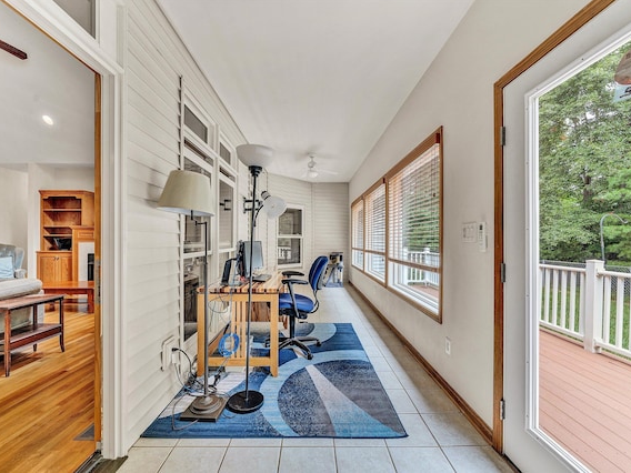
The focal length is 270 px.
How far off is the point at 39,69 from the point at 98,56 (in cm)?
223

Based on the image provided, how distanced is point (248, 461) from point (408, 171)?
3.00 meters

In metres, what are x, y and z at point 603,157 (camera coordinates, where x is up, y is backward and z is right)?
(0.33, -1.07, 1.21)

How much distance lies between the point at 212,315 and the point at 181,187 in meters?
1.82

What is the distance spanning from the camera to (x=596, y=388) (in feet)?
4.57

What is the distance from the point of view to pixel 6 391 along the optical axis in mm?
2217

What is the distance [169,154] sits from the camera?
2092mm

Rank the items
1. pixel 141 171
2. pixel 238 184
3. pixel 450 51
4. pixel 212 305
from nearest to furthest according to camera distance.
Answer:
1. pixel 141 171
2. pixel 450 51
3. pixel 212 305
4. pixel 238 184

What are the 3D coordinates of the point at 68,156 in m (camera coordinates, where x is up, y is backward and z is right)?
(1.41, -4.84, -4.29)

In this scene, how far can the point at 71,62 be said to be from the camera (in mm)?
2521

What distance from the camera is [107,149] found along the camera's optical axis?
59.9 inches

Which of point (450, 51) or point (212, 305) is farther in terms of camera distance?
point (212, 305)

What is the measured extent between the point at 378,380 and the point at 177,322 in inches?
68.8

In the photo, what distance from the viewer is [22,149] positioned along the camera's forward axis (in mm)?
4501

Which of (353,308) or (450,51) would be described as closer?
(450,51)

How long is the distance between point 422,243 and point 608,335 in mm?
1513

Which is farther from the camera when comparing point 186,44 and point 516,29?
point 186,44

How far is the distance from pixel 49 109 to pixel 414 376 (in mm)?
5282

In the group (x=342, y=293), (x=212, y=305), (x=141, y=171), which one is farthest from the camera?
(x=342, y=293)

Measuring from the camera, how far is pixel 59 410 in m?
1.99

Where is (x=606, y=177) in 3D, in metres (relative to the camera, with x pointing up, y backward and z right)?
(0.25, -1.05, 1.20)

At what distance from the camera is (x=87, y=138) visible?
14.5ft

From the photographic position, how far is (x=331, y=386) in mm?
2217
